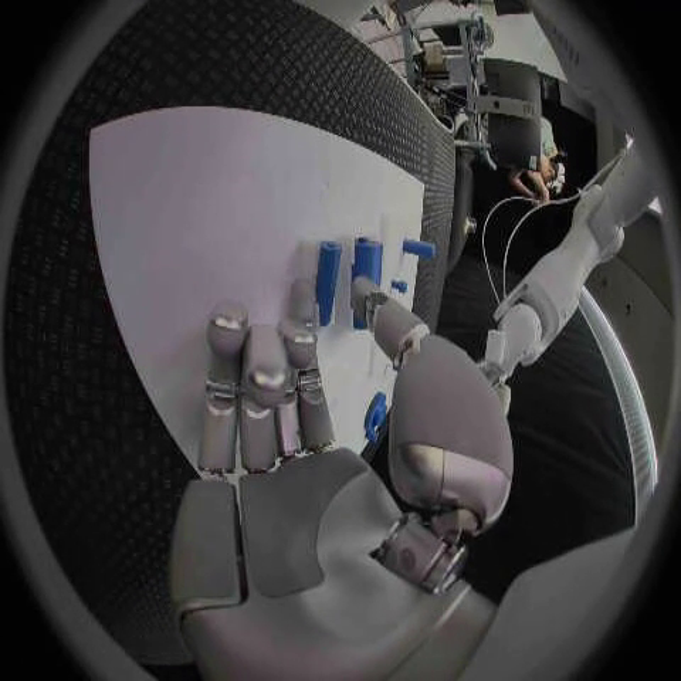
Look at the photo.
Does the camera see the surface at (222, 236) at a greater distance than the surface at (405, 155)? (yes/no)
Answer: No.
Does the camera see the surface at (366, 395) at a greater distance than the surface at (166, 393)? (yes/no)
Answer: Yes.
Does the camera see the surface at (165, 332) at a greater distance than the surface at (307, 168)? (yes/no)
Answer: No.
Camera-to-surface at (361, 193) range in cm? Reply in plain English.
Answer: Relative to the camera, the surface at (361, 193) sits at a depth of 14.8 centimeters.
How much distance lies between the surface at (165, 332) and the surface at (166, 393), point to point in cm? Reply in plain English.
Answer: The direct distance between the surface at (165, 332) and the surface at (166, 393) works out to 2.6 centimeters.
